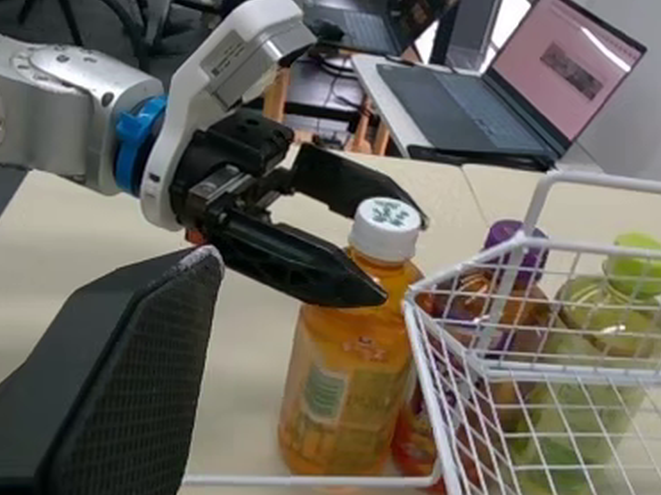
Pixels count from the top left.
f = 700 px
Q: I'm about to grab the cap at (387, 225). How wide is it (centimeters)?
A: about 2.9cm
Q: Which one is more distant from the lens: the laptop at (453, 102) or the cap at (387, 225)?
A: the laptop
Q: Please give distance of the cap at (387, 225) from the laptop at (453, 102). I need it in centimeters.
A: about 97.4cm
